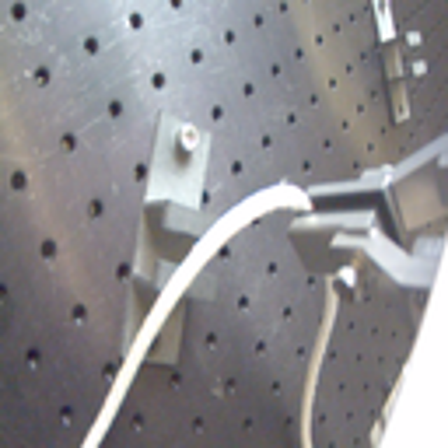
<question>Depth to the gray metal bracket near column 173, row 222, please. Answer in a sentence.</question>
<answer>From the viewpoint of this photo, the gray metal bracket near column 173, row 222 is 14.6 centimetres away.</answer>
